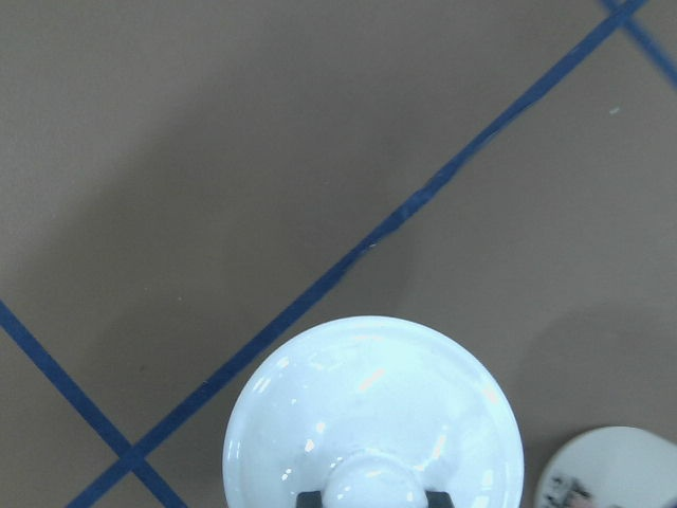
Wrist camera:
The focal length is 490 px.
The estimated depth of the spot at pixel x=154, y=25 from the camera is 0.296 m.
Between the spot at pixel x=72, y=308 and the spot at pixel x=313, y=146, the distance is 0.172 m.
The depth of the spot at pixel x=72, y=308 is 0.289 m.
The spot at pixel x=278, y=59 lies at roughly 0.297 m from the camera.
